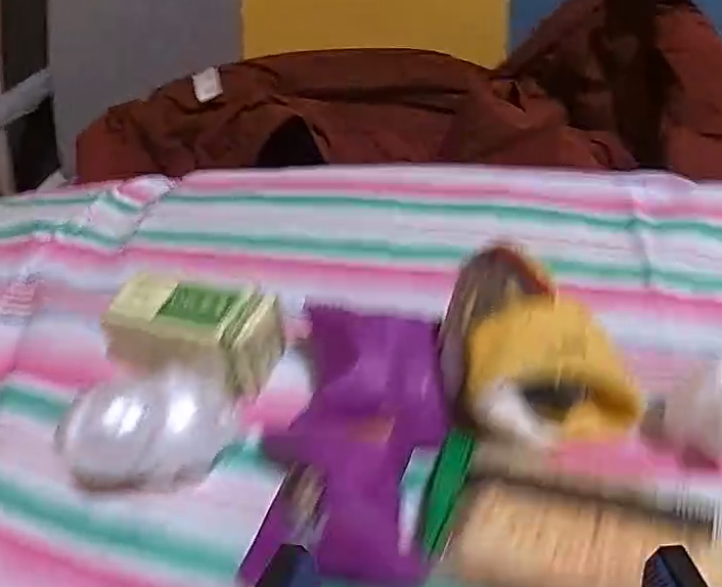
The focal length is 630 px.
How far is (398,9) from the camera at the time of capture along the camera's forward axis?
80.9 cm

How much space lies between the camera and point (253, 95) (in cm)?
81.7

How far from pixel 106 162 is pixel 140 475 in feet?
2.367

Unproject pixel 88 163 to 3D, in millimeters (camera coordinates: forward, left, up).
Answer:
(812, 386, 190)

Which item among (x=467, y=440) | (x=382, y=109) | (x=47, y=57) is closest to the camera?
(x=467, y=440)

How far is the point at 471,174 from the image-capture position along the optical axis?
37.2 cm

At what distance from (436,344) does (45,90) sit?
1.004 meters

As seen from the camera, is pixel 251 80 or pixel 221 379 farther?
pixel 251 80

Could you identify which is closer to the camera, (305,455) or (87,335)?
(305,455)

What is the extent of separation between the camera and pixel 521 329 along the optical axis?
7.75 inches

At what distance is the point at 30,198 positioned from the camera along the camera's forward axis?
0.443 metres

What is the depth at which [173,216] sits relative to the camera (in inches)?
14.55

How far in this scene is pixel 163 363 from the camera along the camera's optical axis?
0.801ft

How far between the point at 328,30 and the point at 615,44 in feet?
1.299

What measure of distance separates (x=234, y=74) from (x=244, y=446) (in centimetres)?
74.9

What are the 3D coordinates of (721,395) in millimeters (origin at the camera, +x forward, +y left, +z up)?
(179, -117, -31)

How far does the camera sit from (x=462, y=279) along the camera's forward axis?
217 millimetres

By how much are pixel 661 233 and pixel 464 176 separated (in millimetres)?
123

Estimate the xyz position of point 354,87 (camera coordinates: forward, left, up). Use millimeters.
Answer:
(806, 16, 274)

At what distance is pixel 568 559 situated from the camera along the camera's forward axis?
148 mm

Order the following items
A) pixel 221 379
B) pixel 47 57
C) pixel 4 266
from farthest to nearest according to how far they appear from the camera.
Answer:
pixel 47 57 > pixel 4 266 > pixel 221 379

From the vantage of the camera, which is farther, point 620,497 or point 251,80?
point 251,80

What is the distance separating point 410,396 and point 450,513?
0.042 meters
